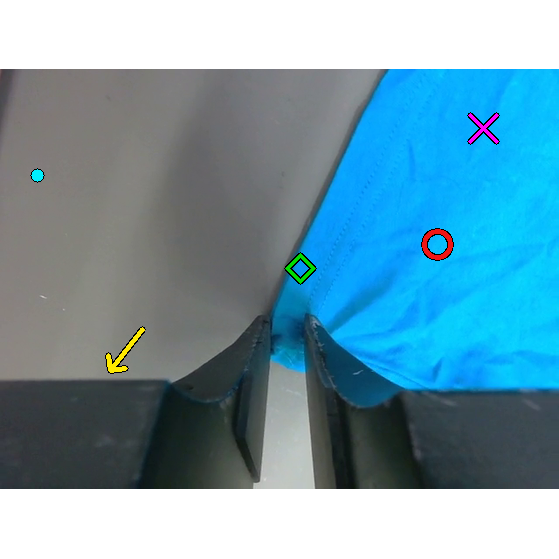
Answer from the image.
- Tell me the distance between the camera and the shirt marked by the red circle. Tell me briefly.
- Maybe 14.2 cm.
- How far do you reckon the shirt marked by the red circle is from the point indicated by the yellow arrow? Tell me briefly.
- 15.0 cm
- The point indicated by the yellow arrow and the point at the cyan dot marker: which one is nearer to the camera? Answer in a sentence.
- The point at the cyan dot marker is in front.
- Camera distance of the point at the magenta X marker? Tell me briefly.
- 13.0 cm or so.
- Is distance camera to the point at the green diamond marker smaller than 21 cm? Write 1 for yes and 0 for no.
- 1
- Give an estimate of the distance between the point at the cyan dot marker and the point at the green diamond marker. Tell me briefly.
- ~10.2 cm
